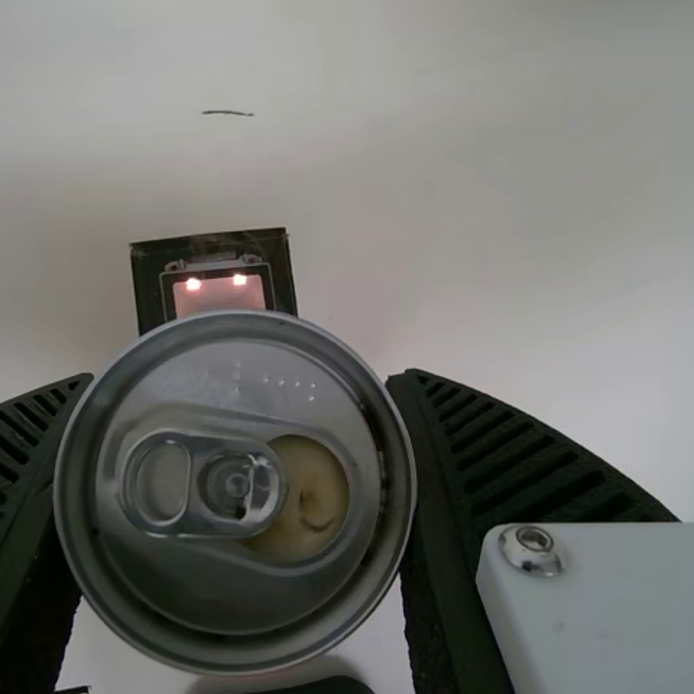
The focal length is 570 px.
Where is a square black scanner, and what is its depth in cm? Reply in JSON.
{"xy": [216, 259], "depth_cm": 25.2}
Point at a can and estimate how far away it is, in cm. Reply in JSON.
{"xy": [211, 593], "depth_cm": 8.8}
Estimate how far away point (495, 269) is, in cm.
26.4
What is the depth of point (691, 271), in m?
0.274
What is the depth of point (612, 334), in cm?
26.8
